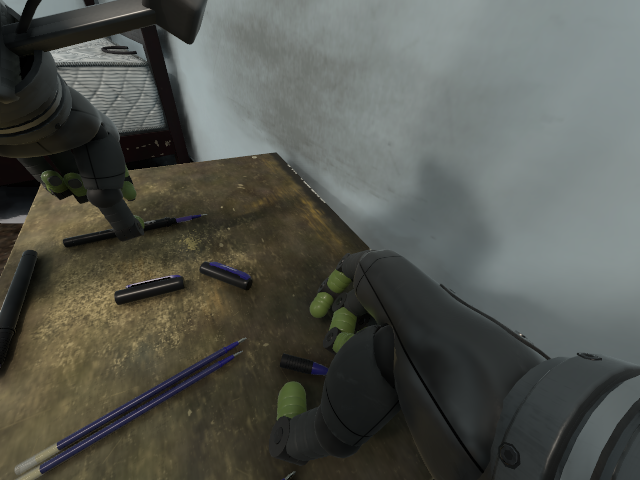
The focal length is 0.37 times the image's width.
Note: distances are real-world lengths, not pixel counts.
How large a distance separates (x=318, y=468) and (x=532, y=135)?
0.956 ft

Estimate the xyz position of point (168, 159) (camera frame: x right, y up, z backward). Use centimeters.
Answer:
(-68.4, 36.3, -115.6)

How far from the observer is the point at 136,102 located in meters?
0.767

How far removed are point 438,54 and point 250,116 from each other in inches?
16.39

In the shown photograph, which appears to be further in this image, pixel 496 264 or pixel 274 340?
pixel 496 264

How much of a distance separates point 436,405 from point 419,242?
11.71 inches

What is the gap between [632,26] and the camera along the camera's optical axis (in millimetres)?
159

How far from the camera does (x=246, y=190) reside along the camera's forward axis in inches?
14.72

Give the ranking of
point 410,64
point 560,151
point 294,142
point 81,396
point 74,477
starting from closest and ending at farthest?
point 74,477 → point 81,396 → point 560,151 → point 410,64 → point 294,142

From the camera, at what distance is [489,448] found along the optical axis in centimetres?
5.5

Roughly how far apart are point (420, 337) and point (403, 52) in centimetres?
29.9

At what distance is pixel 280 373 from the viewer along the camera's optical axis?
0.188 m

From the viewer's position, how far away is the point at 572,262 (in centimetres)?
22.6

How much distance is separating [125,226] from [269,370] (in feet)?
0.564

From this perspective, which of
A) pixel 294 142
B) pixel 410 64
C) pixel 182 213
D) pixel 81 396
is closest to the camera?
pixel 81 396

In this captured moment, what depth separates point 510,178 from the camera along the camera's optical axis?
237mm

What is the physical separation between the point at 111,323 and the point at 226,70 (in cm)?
56.2

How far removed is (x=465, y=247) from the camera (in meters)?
0.295

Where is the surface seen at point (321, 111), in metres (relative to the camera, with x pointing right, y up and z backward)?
(0.002, 0.195, -0.388)

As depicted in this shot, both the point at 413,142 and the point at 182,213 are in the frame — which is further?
the point at 182,213

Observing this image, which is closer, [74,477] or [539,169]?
[74,477]

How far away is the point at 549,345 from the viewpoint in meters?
0.266

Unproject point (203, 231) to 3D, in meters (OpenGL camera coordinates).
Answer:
(-0.135, 0.010, -0.298)
